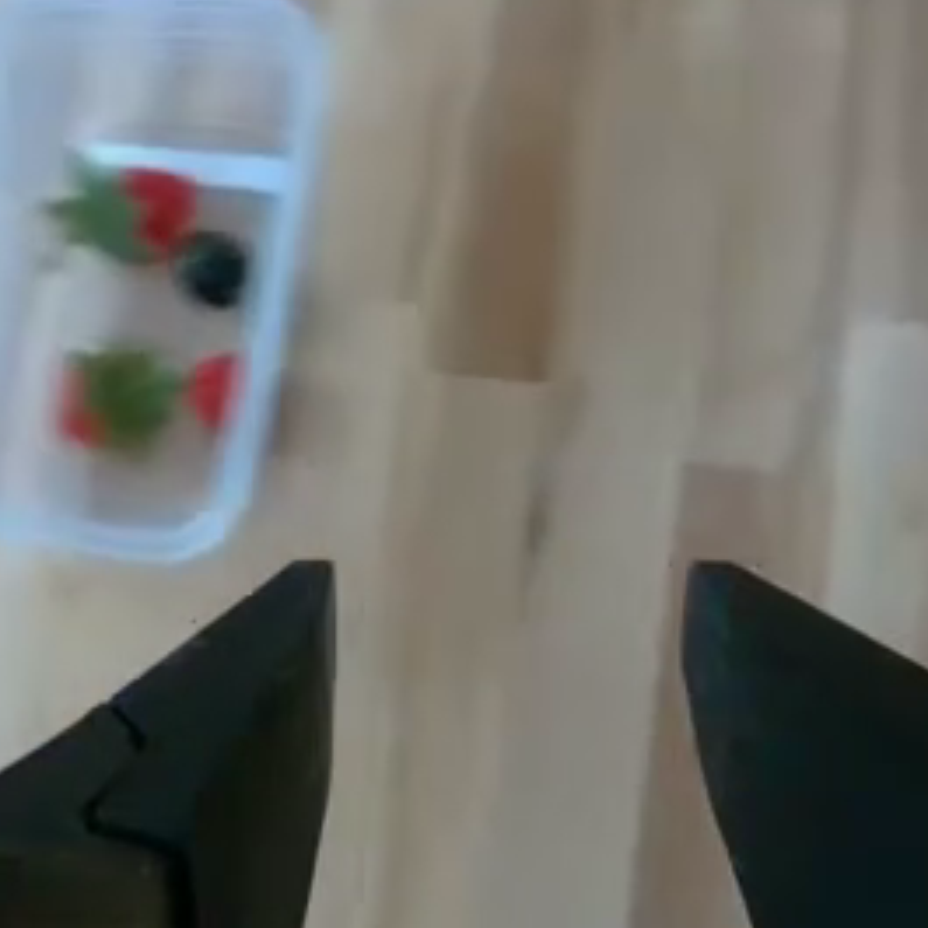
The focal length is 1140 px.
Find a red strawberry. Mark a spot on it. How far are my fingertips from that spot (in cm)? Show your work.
Where the fingertips would meet: pixel (533, 621), depth ~ 11.0 cm
Red strawberry: pixel (159, 190), depth ~ 38.4 cm
Ahead = object depth - fingertip depth = 38.4 - 11.0 = 27.4 cm
Right of the fingertips ~ -10.1 cm
Down from the fingertips ~ -9.8 cm
Total distance = sqrt(ahead**2 + right**2 + down**2) = sqrt(27.4**2 + (-10.1)**2 + (-9.8)**2) = 30.8 cm
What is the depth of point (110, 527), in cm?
36.8
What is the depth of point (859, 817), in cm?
7.4
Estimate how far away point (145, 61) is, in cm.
40.8
